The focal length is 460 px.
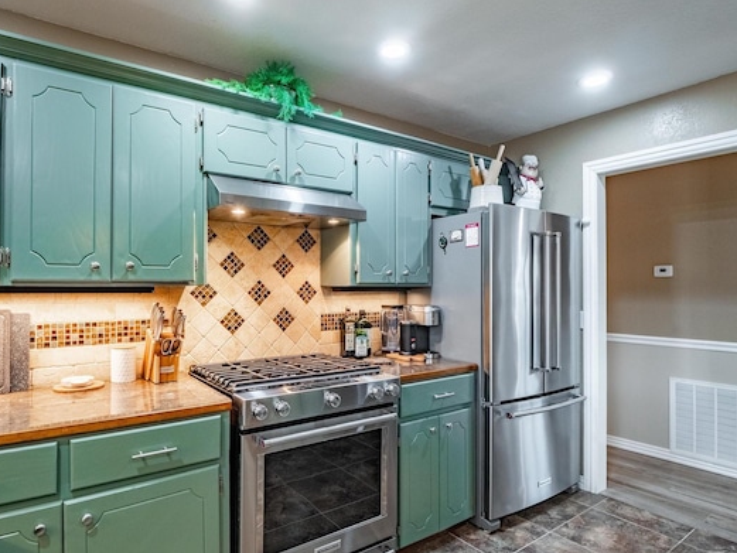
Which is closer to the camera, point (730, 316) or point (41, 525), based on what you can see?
point (41, 525)

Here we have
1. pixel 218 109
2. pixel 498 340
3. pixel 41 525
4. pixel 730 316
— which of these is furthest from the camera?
pixel 730 316

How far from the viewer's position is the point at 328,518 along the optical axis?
204 centimetres

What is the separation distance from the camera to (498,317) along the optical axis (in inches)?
106

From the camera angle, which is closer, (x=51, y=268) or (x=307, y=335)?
(x=51, y=268)

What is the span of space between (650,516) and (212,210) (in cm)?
315

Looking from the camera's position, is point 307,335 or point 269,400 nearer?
point 269,400

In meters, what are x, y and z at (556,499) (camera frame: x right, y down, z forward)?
(1.25, 1.50, 3.12)

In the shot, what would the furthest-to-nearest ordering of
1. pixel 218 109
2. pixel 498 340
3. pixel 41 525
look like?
1. pixel 498 340
2. pixel 218 109
3. pixel 41 525

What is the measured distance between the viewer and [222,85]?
216cm

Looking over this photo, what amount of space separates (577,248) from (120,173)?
110 inches

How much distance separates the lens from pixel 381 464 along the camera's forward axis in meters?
2.22

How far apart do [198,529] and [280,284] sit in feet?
4.60

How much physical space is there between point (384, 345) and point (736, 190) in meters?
2.94

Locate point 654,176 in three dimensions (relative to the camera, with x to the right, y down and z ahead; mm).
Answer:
(2401, -839, 4084)

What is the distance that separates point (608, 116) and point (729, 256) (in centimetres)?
154

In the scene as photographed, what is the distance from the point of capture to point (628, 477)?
3520 mm

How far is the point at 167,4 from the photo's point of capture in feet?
6.49

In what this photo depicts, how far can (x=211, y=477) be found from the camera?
68.3 inches

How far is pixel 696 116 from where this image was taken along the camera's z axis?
284cm

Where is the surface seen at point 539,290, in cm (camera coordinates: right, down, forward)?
(104, 9, 289)

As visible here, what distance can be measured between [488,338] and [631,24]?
165 cm

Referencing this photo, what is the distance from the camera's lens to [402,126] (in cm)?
343
